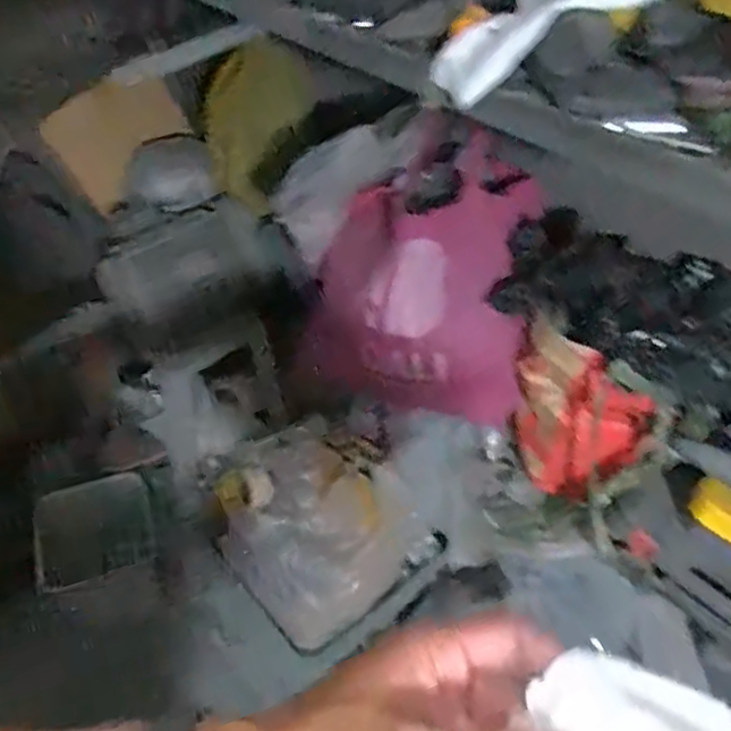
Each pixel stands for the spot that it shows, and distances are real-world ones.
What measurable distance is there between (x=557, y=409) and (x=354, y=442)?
1.419ft

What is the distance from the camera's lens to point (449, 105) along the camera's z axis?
1.952 feet

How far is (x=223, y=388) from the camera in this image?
1.317m

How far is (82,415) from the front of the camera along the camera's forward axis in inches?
51.96

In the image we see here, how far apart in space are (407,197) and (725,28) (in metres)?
0.516

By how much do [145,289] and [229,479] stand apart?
38.0 centimetres

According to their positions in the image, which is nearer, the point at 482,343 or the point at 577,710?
the point at 577,710

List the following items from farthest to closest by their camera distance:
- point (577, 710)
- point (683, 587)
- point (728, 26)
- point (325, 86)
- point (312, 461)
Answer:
point (312, 461)
point (325, 86)
point (683, 587)
point (728, 26)
point (577, 710)

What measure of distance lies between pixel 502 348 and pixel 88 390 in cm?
77.0

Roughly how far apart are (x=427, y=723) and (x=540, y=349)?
2.156 feet

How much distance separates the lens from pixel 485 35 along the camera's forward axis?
56.5 centimetres

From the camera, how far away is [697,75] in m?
0.516

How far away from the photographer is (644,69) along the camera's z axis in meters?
0.521

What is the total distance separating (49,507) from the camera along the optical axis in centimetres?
134.4

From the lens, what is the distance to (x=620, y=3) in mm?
516

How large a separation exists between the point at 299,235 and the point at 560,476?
47.3 centimetres

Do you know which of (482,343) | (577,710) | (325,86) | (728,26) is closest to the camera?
(577,710)

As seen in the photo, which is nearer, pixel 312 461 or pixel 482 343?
pixel 482 343

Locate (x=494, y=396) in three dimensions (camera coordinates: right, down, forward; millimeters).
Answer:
(177, 39, 1021)

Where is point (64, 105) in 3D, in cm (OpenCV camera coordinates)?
(-56.2, -48.3, 127.2)

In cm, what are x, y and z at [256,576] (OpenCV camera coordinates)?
(-18.5, 35.1, 124.8)

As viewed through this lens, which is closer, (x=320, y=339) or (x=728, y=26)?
(x=728, y=26)

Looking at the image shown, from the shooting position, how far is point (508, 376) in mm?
983
